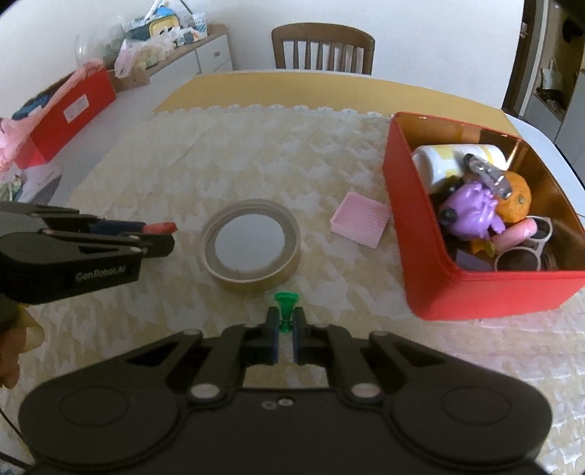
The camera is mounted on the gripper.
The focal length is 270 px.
Operator: What's the camera depth reading for point (104, 249)?
Robot: about 11.9 centimetres
Operator: What is the depth value of point (384, 47)?
Robot: about 83.5 centimetres
Operator: What's the range from the camera to point (496, 261)?
Robot: about 17.8 centimetres
Operator: How far off is point (449, 163) from whoever took this picture?
Robot: about 19.5 centimetres
